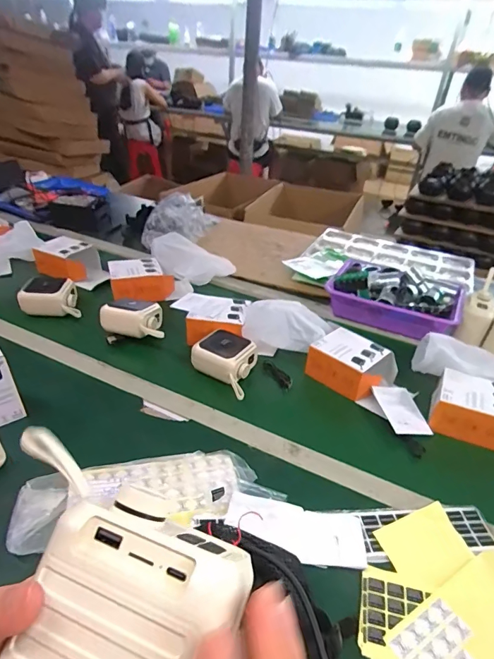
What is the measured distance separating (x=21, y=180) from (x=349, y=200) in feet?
4.777

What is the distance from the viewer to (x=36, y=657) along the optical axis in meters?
0.144

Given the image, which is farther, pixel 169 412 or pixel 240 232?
pixel 240 232

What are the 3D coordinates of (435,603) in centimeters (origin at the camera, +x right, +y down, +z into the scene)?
(19.9, 28.9, 38.8)

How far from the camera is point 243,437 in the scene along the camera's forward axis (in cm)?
59.3

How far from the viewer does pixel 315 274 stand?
1067mm

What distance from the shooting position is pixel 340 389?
27.60 inches

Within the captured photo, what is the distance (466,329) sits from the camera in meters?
0.811

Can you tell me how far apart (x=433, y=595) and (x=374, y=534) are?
84 mm

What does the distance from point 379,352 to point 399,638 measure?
0.439 metres

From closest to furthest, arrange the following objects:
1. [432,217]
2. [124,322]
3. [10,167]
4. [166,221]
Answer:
[124,322] → [166,221] → [10,167] → [432,217]

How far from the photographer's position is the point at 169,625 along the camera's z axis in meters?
0.139

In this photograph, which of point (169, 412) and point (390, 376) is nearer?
point (169, 412)

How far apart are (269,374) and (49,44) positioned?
1975 millimetres

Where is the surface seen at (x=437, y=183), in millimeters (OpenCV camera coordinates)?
(1024, -749, 2334)

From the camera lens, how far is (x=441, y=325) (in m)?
0.823

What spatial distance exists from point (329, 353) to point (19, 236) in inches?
35.06

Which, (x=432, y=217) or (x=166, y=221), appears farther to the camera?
(x=432, y=217)

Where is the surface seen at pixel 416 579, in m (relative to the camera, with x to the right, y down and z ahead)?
(0.187, 0.276, 0.410)

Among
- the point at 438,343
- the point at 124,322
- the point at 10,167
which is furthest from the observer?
the point at 10,167

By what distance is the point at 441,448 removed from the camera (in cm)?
60.4

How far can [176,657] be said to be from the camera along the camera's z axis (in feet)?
0.439

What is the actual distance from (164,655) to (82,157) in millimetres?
2381
